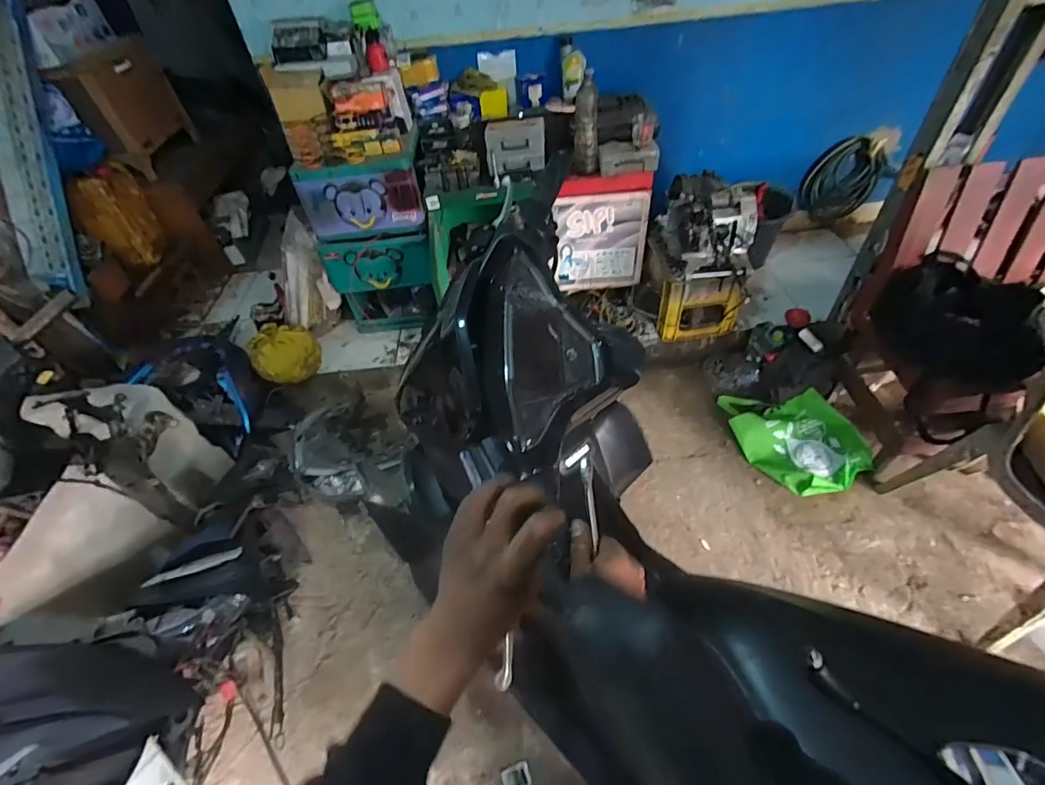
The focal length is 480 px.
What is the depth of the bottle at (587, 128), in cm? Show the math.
Edges: (586, 69), (585, 175)
Actual size: about 34.5 cm
Size in pixels = sqrt((586 - 585)^2 + (175 - 69)^2) = 106 px
Depth = focal length * actual size / size in pixels = 480 * 34.5 / 106 = 156.2 cm
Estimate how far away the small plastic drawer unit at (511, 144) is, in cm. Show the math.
Edges: (512, 118), (512, 174)
Actual size: about 18.6 cm
Size in pixels = 174 - 118 = 56 px
Depth = focal length * actual size / size in pixels = 480 * 18.6 / 56 = 159.4 cm
